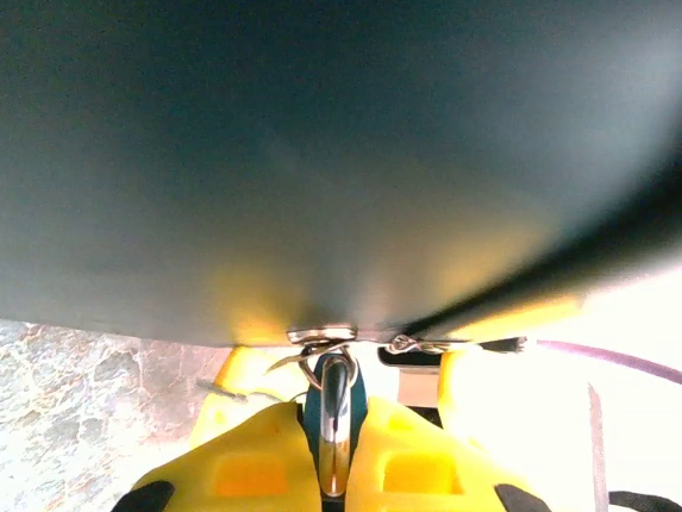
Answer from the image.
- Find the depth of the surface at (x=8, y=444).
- 11.7 centimetres
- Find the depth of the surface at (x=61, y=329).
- 12.9 centimetres
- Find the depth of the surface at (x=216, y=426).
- 13.2 centimetres
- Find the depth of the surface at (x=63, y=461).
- 13.5 centimetres
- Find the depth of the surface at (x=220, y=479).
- 6.6 centimetres
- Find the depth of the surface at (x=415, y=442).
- 7.4 centimetres
